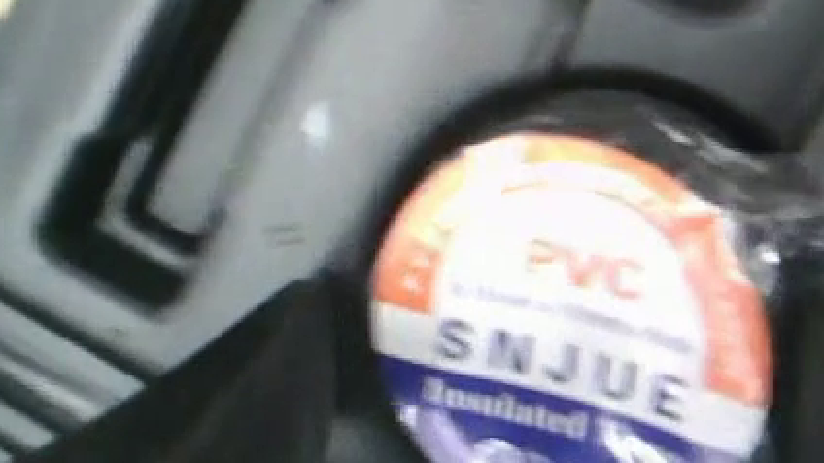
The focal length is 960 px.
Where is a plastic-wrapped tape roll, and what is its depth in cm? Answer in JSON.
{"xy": [574, 341], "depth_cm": 11.1}
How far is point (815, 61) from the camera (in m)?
0.123
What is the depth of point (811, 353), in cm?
10.6
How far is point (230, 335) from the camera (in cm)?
9.9
